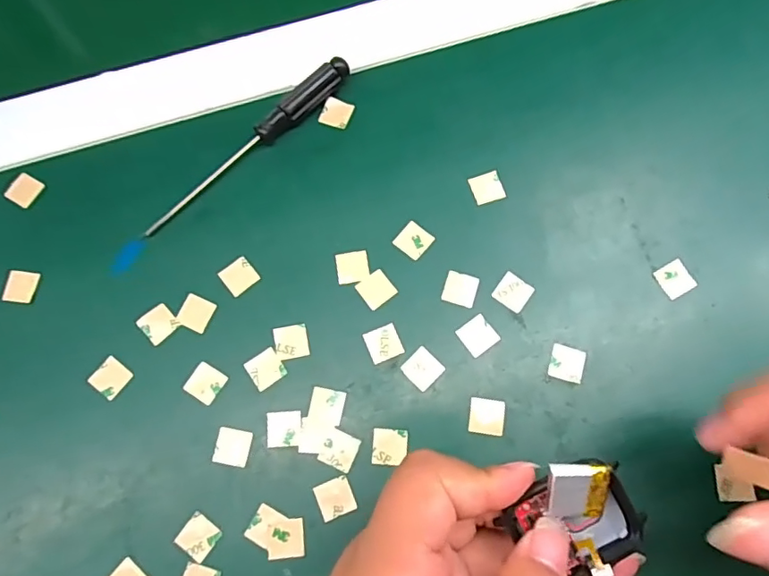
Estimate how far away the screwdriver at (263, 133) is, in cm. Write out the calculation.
Edge pixels: (142, 236), (348, 64)
Physical size across the view ~ 13.8 cm
Size in the image = sqrt((348 - 142)**2 + (236 - 64)**2) = 268 px
Focal length ~ 540 px
Distance from the camera = focal length * physical size / size in the image = 540 * 13.8 / 268 = 27.8 cm
